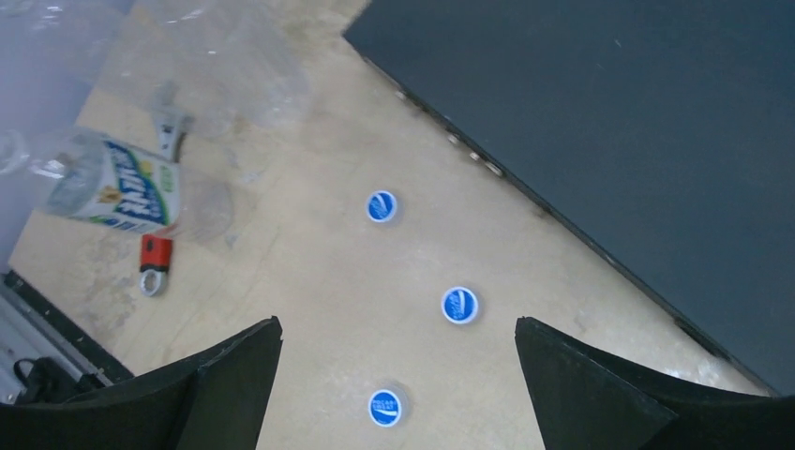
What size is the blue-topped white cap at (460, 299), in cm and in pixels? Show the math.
Real span ≈ 2.9 cm
Edges: (460, 286), (460, 323)
Apparent span = 323 - 286 = 37 px
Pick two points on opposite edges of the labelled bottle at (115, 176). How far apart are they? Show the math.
Real span ≈ 6.9 cm
Edges: (105, 225), (123, 143)
Apparent span = √((123 - 105)² + (225 - 143)²) = 84 px
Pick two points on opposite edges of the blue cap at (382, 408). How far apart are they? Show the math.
Real span ≈ 2.8 cm
Edges: (368, 408), (402, 408)
Apparent span = 402 - 368 = 34 px
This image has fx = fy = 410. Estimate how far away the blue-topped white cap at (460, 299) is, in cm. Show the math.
Distance = focal length · real span / apparent span = 410 · 2.9 / 37 = 32.1 cm
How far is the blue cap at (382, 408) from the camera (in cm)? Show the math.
Distance = focal length · real span / apparent span = 410 · 2.8 / 34 = 33.8 cm
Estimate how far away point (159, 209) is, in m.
0.350
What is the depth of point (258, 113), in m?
0.448
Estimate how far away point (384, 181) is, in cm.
38.0
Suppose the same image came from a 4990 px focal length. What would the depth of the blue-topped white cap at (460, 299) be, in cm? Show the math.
Distance = focal length · real span / apparent span = 4990 · 2.9 / 37 = 391.1 cm
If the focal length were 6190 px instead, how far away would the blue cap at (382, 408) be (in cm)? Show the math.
Distance = focal length · real span / apparent span = 6190 · 2.8 / 34 = 509.8 cm
